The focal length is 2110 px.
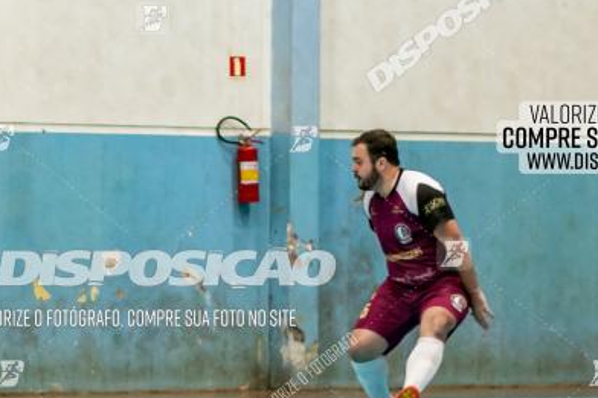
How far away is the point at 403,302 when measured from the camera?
15823mm

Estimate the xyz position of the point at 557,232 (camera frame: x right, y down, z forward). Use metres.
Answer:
(2.87, 0.38, 23.76)

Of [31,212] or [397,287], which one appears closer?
[397,287]

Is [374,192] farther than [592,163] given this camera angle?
No

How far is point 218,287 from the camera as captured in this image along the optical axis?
21804 mm

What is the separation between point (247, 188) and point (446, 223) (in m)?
6.73

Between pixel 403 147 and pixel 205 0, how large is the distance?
2.76 metres

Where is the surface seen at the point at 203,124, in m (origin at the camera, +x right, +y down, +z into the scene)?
(-0.98, -0.77, 21.79)

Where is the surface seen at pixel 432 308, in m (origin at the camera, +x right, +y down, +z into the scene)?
(0.98, 0.81, 15.55)

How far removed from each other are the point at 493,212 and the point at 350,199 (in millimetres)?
1959

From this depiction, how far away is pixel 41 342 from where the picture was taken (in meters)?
20.8

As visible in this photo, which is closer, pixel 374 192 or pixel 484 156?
pixel 374 192

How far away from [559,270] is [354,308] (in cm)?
271

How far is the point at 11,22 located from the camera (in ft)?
68.1

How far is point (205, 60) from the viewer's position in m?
21.8

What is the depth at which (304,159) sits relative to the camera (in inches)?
866

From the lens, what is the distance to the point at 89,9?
21.1m

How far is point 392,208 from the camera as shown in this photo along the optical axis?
15.6m

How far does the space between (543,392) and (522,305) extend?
1470mm

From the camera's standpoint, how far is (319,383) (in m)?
22.2

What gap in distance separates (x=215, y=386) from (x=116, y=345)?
1.23 metres
